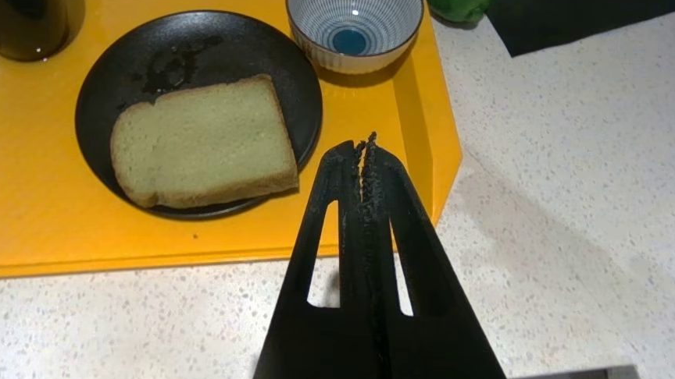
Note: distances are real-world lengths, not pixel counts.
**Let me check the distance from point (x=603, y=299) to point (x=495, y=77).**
21.1 cm

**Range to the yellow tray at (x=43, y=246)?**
36.5 cm

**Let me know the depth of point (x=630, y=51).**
50.0 cm

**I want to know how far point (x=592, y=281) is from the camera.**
40.0 cm

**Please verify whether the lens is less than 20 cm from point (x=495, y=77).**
nope

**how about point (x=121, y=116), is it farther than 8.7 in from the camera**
yep

